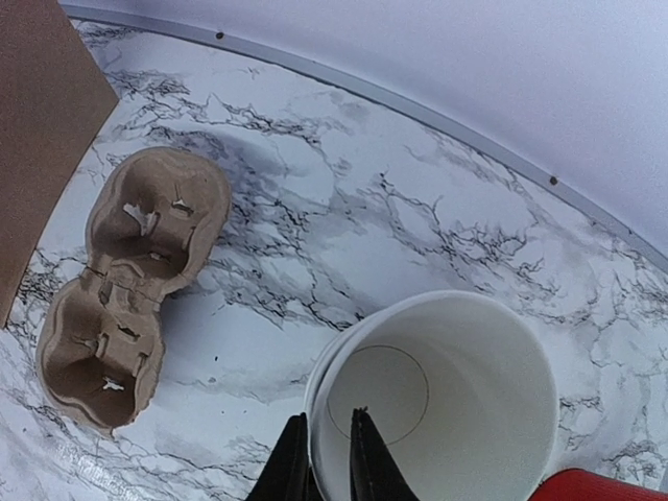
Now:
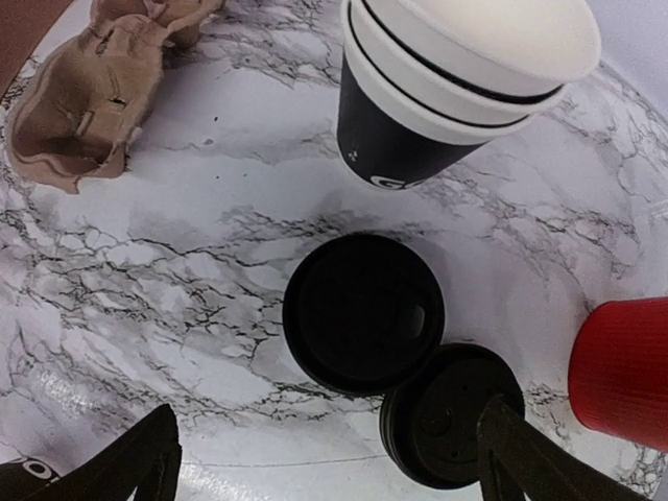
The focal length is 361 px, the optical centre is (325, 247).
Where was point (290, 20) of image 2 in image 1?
[277, 242]
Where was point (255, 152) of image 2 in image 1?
[252, 392]
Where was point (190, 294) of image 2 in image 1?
[210, 496]
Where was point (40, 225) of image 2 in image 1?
[78, 427]
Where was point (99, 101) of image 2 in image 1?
[110, 325]
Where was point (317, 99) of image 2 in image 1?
[304, 339]
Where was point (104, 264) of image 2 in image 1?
[139, 468]
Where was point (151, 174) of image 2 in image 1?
[168, 403]
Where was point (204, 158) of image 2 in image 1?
[209, 394]
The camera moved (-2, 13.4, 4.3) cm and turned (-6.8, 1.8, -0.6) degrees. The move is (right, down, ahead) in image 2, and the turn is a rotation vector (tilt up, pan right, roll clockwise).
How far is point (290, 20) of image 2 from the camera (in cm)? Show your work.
Match in image 1: (277, 242)
Lens distortion: too large to triangulate
Estimated depth ≈ 23.6 cm
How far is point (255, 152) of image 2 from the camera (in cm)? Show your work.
Match in image 1: (252, 392)
Lens distortion: too large to triangulate
Estimated depth ≈ 21.5 cm
